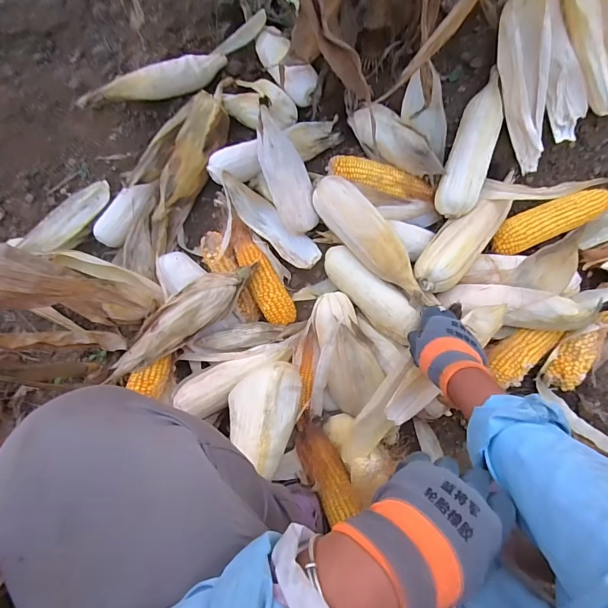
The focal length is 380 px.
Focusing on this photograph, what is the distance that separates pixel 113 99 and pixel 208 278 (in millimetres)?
362

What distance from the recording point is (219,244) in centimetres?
63.6

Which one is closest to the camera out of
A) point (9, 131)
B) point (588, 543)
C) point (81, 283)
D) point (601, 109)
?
point (588, 543)

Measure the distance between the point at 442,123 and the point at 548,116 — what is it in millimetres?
150

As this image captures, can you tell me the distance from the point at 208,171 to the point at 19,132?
1.221 ft

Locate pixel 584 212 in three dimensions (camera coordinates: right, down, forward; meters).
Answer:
(0.413, -0.134, 0.565)

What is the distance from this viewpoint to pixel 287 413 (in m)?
0.507

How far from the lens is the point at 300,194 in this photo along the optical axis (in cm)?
59.1

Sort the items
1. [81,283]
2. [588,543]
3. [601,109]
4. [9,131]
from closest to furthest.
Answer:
[588,543] → [81,283] → [601,109] → [9,131]

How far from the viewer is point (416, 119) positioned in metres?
0.613

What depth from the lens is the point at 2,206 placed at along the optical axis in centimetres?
74.8

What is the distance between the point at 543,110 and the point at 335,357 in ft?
1.558

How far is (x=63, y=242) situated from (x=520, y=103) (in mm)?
774

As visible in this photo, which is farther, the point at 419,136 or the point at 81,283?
the point at 419,136

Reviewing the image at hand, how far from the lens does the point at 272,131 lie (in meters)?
0.580

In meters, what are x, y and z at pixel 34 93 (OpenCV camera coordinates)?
(-0.509, -0.399, 0.725)

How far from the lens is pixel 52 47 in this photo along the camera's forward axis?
0.730 m

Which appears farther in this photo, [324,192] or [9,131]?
[9,131]

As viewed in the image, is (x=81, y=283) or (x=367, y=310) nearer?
(x=81, y=283)

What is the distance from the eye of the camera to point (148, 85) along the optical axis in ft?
2.137

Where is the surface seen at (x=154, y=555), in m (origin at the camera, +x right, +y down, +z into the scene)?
(-0.105, 0.176, 0.268)

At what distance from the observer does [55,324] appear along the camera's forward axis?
2.405 feet
